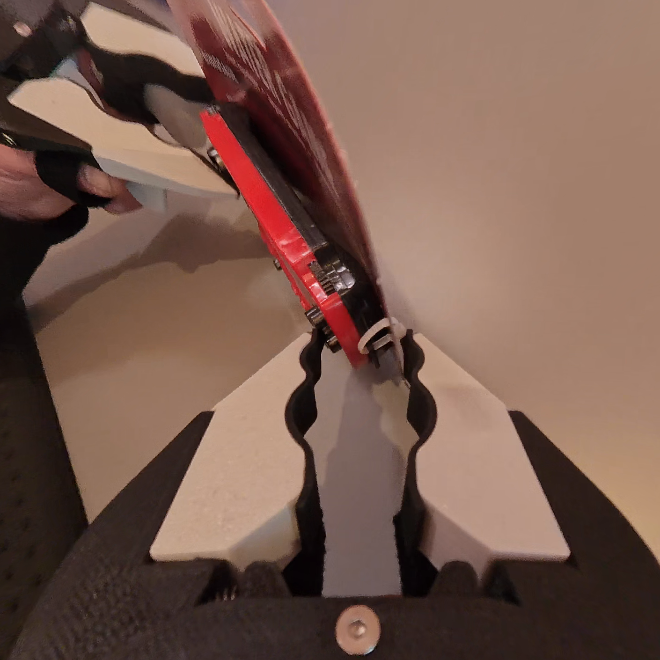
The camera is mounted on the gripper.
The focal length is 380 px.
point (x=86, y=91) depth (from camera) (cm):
21
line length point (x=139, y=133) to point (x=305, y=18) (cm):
25
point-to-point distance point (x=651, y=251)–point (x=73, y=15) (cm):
30
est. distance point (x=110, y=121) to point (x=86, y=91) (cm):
2
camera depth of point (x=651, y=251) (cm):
16
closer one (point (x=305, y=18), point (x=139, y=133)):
point (x=139, y=133)
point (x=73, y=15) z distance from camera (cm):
22
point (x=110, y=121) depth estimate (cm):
20
